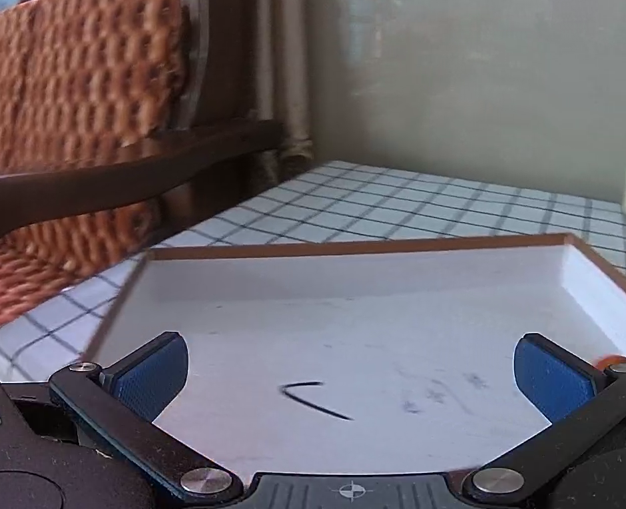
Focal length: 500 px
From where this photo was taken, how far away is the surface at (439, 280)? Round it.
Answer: Approx. 37 cm
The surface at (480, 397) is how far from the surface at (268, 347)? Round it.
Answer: Approx. 14 cm
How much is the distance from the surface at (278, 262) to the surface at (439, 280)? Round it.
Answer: Approx. 12 cm
